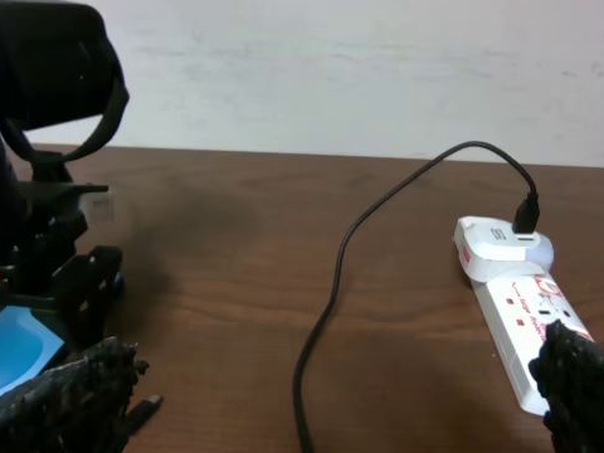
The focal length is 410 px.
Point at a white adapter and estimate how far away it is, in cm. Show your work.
Pixel: (506, 258)
Opposite edges: (487, 322), (560, 292)
Span in pixels = sqrt((560 - 487)^2 + (322 - 292)^2) = 79 px
True span ≈ 6.5 cm
Distance from the camera = focal length * true span / span in pixels = 410 * 6.5 / 79 = 33.7 cm
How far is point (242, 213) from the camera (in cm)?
47.2
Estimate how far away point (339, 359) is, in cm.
29.9
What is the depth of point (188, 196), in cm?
50.6
